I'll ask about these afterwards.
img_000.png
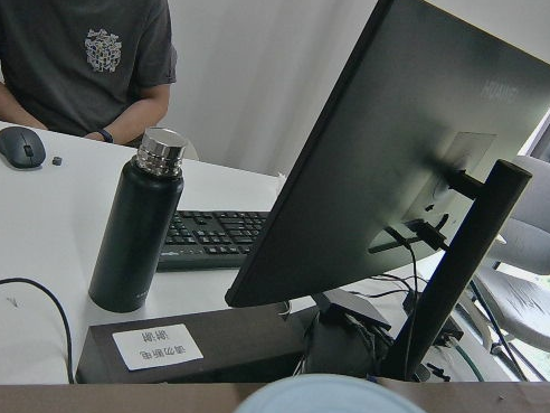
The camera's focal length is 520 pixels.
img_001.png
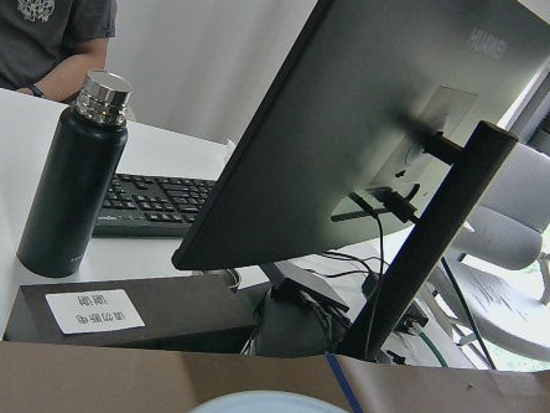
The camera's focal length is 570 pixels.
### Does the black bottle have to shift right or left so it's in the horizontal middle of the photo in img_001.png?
Right

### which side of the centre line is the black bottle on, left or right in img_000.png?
Left

